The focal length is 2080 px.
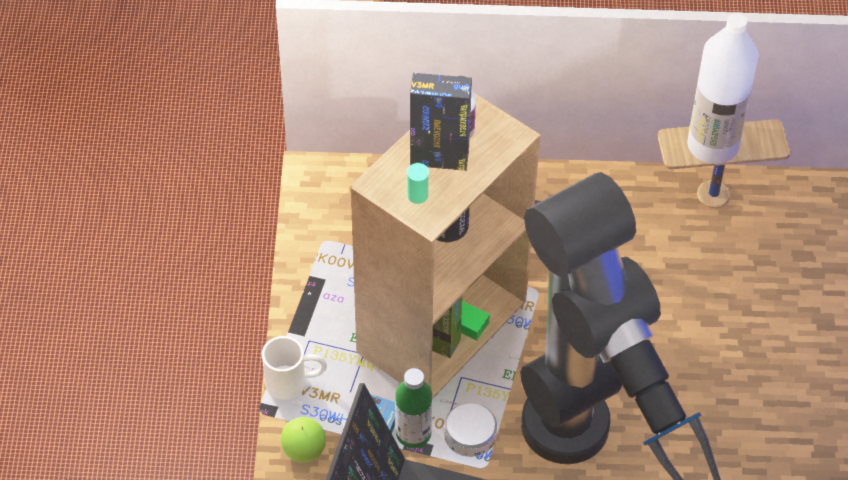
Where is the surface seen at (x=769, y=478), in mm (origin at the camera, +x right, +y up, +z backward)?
(551, -381, -3315)

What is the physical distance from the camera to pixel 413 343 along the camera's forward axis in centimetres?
328.4

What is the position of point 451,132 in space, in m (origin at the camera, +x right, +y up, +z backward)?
(0.040, 0.157, -3.031)

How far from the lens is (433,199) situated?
3070 mm

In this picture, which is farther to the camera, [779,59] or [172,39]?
[172,39]

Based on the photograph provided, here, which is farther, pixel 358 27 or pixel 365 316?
pixel 358 27

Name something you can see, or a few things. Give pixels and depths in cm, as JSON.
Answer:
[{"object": "bottle", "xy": [723, 93], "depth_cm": 334.9}]

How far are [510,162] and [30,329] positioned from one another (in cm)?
164.3

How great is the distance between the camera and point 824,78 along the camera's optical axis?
3.663 meters

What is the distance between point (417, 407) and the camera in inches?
127.72

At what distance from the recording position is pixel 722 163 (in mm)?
3501

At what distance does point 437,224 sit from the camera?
3044mm

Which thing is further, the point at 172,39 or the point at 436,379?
the point at 172,39

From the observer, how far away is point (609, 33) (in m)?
3.585

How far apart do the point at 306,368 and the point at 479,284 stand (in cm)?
33.2

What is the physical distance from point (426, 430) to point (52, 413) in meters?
1.242

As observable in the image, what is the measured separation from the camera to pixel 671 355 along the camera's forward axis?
3.450m

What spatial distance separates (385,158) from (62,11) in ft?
6.668
